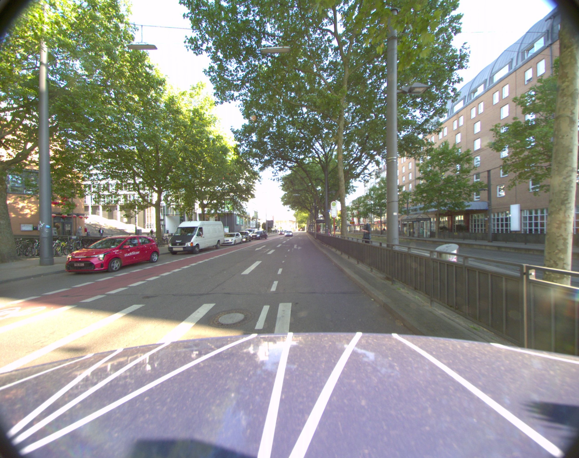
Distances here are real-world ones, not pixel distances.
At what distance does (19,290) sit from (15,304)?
1.99 metres

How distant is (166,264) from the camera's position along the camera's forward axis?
35.1 feet

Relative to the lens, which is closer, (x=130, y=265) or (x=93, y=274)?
(x=93, y=274)

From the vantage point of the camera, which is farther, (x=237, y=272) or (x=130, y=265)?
(x=130, y=265)

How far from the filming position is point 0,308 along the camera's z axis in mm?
4924

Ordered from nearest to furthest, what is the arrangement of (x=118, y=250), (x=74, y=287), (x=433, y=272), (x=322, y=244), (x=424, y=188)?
(x=433, y=272) → (x=74, y=287) → (x=118, y=250) → (x=322, y=244) → (x=424, y=188)

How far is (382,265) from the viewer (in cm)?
534

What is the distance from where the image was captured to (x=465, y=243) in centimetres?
1755

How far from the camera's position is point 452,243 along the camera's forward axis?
17.9 m

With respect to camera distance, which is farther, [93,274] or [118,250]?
[118,250]

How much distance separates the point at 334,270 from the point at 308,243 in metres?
15.4

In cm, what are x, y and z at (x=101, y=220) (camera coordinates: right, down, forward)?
(-5243, -306, 5624)

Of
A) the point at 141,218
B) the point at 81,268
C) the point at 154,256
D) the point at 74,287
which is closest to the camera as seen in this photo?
the point at 74,287

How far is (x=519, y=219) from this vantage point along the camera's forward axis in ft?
88.3

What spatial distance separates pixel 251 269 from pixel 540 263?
43.9ft

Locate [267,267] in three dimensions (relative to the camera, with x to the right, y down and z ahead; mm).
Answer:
(-1034, 1623, 9184)

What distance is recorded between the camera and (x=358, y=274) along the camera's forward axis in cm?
667

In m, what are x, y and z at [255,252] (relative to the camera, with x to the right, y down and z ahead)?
(-2.65, 1.63, 15.51)

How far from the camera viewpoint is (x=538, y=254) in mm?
11424

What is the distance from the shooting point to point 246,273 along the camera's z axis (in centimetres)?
798

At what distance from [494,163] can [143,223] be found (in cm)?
8151

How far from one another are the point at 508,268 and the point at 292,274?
29.2 feet

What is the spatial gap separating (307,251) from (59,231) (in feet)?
140
